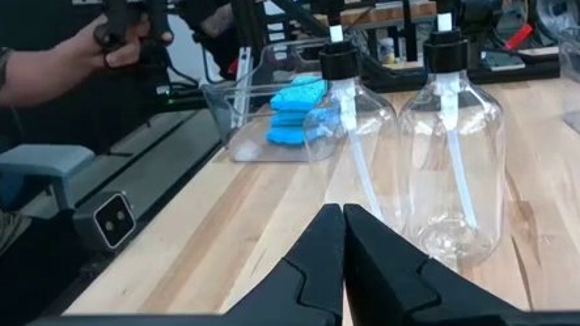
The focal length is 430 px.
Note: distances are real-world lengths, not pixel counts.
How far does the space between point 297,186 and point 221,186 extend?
0.096 metres

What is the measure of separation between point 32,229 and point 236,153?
0.326 meters

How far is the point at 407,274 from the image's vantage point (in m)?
0.069

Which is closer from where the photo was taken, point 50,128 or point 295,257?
point 295,257

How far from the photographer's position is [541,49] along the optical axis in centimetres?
68.8

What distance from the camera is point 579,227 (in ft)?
1.067

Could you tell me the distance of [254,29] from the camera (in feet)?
2.396

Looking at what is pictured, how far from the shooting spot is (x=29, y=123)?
2313 millimetres

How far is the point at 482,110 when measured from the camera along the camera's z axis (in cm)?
26.0

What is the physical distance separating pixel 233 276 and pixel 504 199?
249mm

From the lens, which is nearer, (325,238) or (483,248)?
(325,238)

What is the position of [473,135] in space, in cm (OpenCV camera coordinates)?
(11.5, -1.7, 26.0)

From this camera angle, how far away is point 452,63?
0.249 meters

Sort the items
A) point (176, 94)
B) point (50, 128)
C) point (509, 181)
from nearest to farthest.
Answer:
1. point (509, 181)
2. point (176, 94)
3. point (50, 128)

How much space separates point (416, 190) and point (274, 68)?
0.485 metres

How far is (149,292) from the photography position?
0.362 m

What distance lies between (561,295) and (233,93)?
0.390 meters

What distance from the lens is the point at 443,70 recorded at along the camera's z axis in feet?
0.826

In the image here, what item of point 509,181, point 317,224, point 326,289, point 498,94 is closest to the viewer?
point 326,289

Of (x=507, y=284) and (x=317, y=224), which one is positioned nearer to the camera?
(x=317, y=224)

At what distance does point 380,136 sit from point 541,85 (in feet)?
1.430

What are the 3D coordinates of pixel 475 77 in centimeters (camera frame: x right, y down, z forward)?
(28.9, -13.2, 64.5)

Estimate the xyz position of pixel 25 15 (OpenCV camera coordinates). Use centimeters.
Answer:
(-140.4, -78.8, 231.0)
